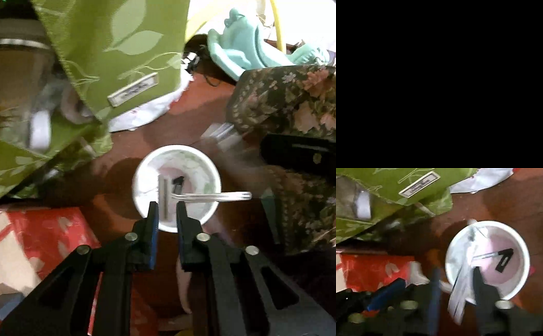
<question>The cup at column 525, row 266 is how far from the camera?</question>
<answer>0.322 meters</answer>
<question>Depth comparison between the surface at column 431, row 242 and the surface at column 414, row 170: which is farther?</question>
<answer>The surface at column 431, row 242</answer>
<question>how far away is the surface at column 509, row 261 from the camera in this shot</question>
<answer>0.483 meters</answer>
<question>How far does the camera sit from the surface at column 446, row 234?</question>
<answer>0.616 meters</answer>
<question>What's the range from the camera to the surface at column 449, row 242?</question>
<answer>0.612 meters</answer>
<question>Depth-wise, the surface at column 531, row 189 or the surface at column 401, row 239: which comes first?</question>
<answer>The surface at column 531, row 189</answer>
